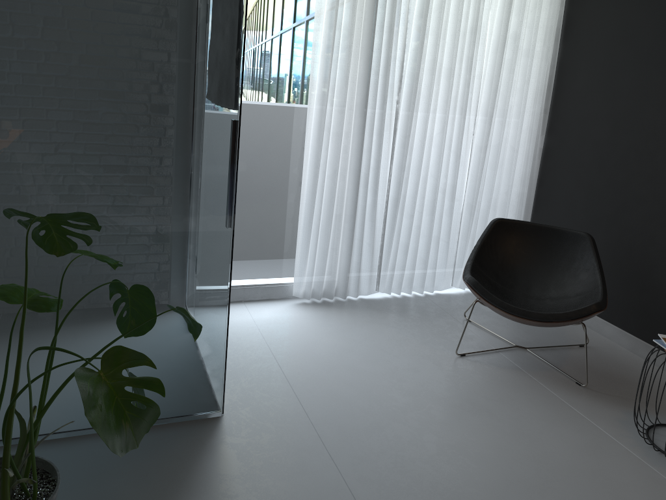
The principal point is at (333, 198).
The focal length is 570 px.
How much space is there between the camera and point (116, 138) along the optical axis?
2074 mm

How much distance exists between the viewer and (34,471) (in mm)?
1549

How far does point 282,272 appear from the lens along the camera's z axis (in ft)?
12.5

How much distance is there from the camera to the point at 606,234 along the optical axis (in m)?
3.69

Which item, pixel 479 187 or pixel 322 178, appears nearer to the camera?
pixel 322 178

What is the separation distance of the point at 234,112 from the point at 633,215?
2595 mm

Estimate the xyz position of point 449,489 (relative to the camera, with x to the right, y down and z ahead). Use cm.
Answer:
(44, 109, 217)

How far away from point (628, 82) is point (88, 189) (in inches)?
124

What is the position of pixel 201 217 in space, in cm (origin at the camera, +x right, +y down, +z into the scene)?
(-51, 7, 225)

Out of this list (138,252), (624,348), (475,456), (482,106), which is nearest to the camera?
(138,252)

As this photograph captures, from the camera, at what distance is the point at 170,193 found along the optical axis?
2187 millimetres

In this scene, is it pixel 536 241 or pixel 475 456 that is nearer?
pixel 475 456

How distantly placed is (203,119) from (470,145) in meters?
2.32

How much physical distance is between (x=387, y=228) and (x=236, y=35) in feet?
6.81

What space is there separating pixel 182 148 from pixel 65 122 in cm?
41

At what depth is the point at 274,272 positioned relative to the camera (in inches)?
150

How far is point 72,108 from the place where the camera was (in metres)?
2.00

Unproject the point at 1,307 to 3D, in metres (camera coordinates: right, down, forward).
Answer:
(-1.19, 0.39, 2.06)

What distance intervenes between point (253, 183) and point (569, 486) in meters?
2.32

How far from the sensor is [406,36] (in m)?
3.62

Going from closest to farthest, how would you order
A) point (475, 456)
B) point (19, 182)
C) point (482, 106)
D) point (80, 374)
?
point (80, 374)
point (19, 182)
point (475, 456)
point (482, 106)

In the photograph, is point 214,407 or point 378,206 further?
point 378,206

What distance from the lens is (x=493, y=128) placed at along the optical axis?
4.00 meters
